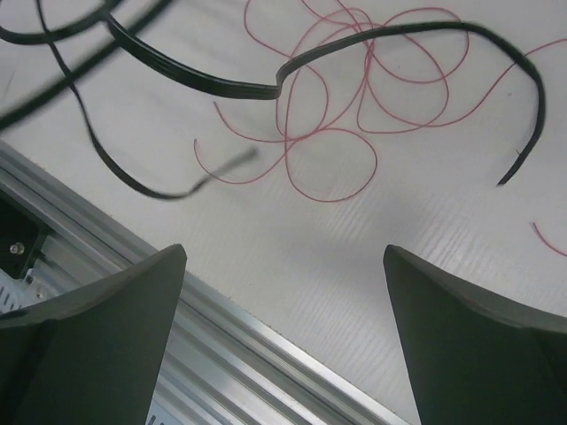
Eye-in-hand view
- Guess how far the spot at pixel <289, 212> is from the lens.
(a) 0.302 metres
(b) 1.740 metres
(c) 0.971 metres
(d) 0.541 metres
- (a)
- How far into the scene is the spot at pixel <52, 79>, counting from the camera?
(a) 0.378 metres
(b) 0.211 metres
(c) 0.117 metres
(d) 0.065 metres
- (a)
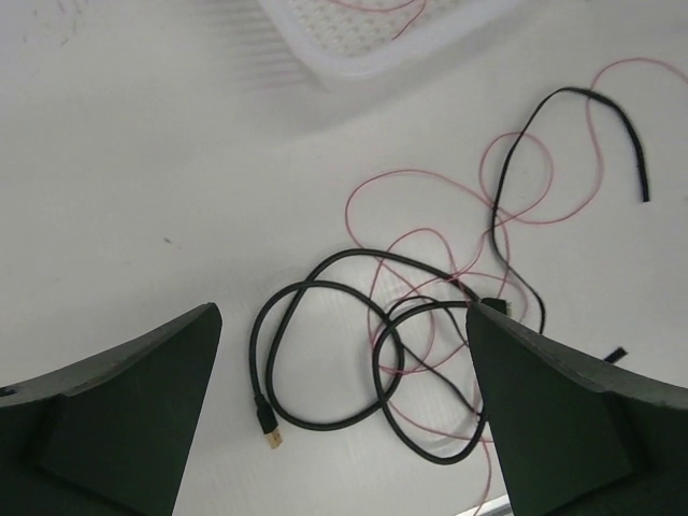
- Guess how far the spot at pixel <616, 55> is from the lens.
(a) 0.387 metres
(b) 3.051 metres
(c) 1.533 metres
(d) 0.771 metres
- (a)
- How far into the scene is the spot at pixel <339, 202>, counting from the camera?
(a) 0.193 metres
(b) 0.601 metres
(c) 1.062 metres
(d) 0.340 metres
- (d)
